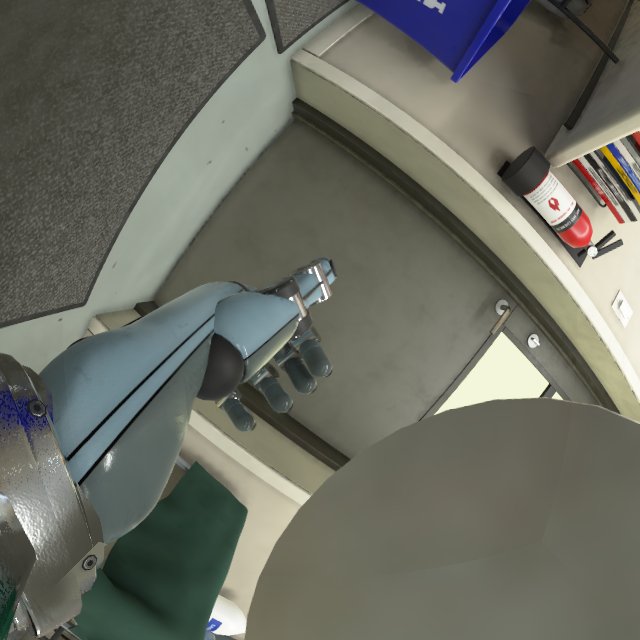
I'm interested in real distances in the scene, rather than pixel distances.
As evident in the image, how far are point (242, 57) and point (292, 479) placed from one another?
108.3 cm

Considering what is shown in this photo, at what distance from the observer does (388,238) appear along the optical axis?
3.474 ft

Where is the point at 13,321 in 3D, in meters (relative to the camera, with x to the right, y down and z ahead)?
(-0.646, 0.003, 0.476)

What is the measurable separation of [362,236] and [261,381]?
915mm

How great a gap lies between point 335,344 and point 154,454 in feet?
3.44

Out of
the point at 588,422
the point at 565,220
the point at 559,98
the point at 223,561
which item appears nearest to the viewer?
the point at 588,422

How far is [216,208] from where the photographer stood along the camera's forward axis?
1.08 m

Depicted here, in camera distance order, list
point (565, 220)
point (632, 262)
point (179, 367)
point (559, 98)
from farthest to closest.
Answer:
point (632, 262)
point (559, 98)
point (565, 220)
point (179, 367)

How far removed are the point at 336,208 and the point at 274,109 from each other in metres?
0.39

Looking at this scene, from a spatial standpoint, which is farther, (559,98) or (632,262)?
(632,262)

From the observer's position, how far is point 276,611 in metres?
0.14

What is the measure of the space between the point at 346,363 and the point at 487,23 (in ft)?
3.45

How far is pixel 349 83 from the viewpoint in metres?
0.70

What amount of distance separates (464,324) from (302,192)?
0.72 meters

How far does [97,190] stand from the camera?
1.665ft

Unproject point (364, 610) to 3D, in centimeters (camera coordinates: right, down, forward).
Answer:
(2.2, 14.2, 11.5)

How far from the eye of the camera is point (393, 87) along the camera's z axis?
2.334 feet

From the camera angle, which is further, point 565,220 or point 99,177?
point 565,220

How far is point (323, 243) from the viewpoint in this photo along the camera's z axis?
1068mm

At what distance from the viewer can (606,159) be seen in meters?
0.55

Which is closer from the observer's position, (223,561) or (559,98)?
(223,561)

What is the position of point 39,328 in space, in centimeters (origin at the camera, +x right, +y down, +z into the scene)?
(-67.3, 2.0, 58.4)

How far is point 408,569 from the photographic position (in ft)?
0.39
